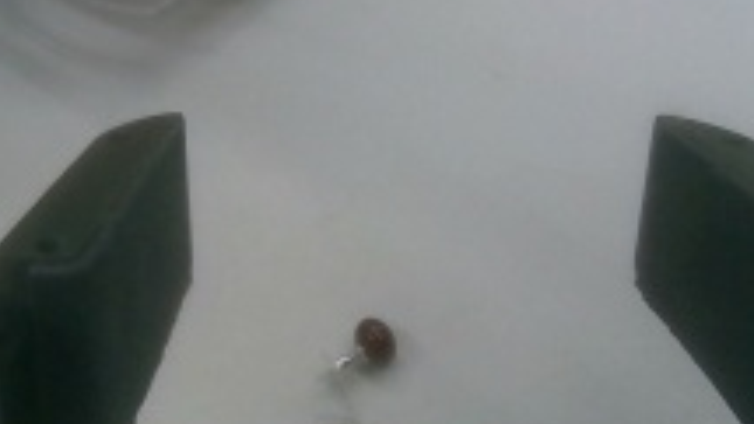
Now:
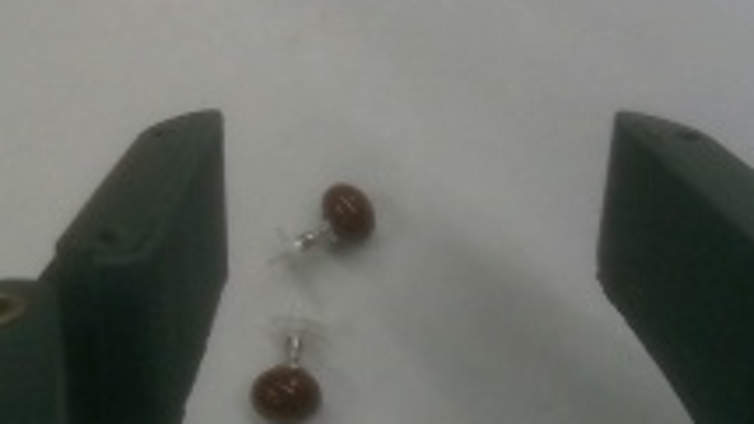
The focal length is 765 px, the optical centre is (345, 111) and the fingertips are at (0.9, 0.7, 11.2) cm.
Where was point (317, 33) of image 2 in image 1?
[346, 210]
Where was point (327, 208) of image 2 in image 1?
[360, 336]
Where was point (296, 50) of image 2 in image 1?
[330, 223]
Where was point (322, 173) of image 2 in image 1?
[355, 312]
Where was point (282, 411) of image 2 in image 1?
out of view
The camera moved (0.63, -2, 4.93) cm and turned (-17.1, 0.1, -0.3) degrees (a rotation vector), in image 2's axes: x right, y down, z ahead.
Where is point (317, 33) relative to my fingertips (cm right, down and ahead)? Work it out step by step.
In image 1: (346, 210)
Lens distortion: small
With the camera's turn undone = (346, 210) rotated by (17.1, -0.1, 0.3) degrees = (345, -20)
Disparity in y = -20 - 33 = -53 px
Pixels from centre = -20 - 111 = -131 px
Depth = (focal length * move down - pixels from centre * move ahead) / disparity = (765 * (-2) - (-131) * 4.93) / (-53) = (-1530 - (-645.83)) / (-53) = -884.17 / (-53) = 16.7 cm
Right of the camera = (x - centre x) * depth / focal length = (317 - 345) * 16.7 / 765 = -0.6 cm
Down from the camera = (y - centre y) * depth / focal length = (33 - 111) * 16.7 / 765 = -1.7 cm
Offset = (right, down, depth) - fingertips = (-0.6, -1.7, 16.7) - (0.9, 0.7, 11.2) = (-1.5, -2.4, 5.5) cm
If I closed now, would that point be between the fingertips? no
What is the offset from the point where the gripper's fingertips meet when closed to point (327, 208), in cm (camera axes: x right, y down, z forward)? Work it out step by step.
In image 1: (360, 336)
Lens distortion: small
With the camera's turn undone = (360, 336) rotated by (17.1, -0.1, 0.3) degrees = (358, 102)
Disparity in y = 102 - 208 = -106 px
Pixels from centre = 102 - 111 = -9 px
Depth = (focal length * move down - pixels from centre * move ahead) / disparity = (765 * (-2) - (-9) * 4.93) / (-106) = (-1530 - (-44.37)) / (-106) = -1485.63 / (-106) = 14.0 cm
Right of the camera = (x - centre x) * depth / focal length = (327 - 345) * 14.0 / 765 = -0.3 cm
Down from the camera = (y - centre y) * depth / focal length = (208 - 111) * 14.0 / 765 = 1.8 cm
Offset = (right, down, depth) - fingertips = (-0.3, 1.8, 14.0) - (0.9, 0.7, 11.2) = (-1.2, 1.1, 2.8) cm
If I closed now, would that point be between the fingertips? no
